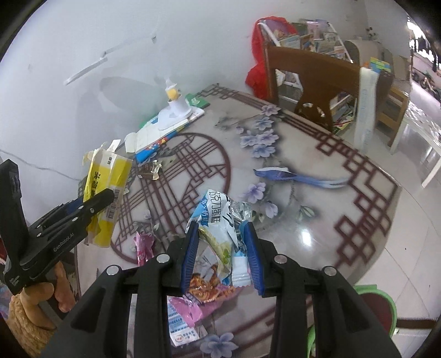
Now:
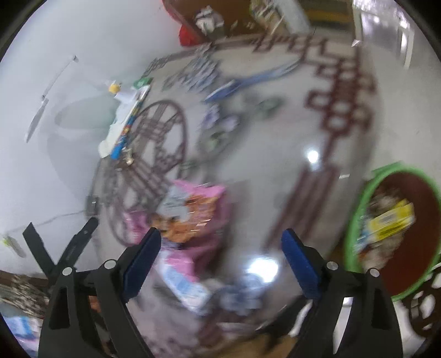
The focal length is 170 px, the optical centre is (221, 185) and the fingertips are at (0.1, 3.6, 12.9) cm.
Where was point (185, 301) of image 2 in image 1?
[172, 335]
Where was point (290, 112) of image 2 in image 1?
[322, 227]
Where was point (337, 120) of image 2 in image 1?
[350, 249]
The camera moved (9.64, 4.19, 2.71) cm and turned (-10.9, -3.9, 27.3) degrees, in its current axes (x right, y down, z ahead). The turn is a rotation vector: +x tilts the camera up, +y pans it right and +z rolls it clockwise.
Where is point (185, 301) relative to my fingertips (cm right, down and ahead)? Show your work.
Same point in image 1: (172, 335)
Lens distortion: too large to triangulate
Depth by eye ≈ 20.1 cm
Right of the camera ≈ -5.1 cm
Down from the camera ≈ 16.8 cm
From the fingertips = (right, down, depth) − fingertips = (-5.1, 16.8, 20.1) − (0.1, 3.6, 12.9) = (-5.2, 13.2, 7.2) cm
Between the fingers? no
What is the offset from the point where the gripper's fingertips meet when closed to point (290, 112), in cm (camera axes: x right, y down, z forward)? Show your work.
Same point in image 1: (322, 227)
Lens distortion: too large to triangulate
Depth by eye ≈ 21.6 cm
Right of the camera ≈ 10.1 cm
Down from the camera ≈ -10.7 cm
From the fingertips = (right, down, depth) − fingertips = (10.1, -10.7, 21.6) − (0.1, 3.6, 12.9) = (10.0, -14.3, 8.7) cm
Between the fingers? no
